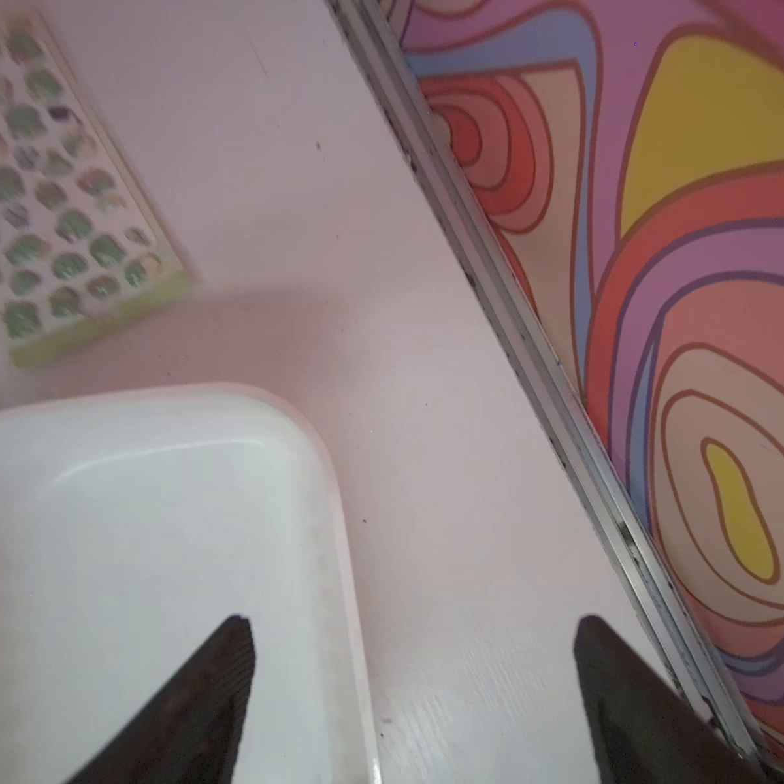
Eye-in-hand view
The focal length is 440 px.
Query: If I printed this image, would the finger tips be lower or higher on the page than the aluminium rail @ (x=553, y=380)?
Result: lower
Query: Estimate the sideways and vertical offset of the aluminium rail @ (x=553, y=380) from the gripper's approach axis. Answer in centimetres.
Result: right by 10.5 cm and down by 5.4 cm
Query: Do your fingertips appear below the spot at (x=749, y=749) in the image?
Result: no
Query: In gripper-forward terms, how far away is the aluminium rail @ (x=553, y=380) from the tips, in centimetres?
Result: 24.1 cm
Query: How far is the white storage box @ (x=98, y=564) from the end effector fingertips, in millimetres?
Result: 203 mm
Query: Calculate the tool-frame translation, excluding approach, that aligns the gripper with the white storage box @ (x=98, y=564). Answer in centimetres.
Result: left by 15.8 cm and down by 8.2 cm
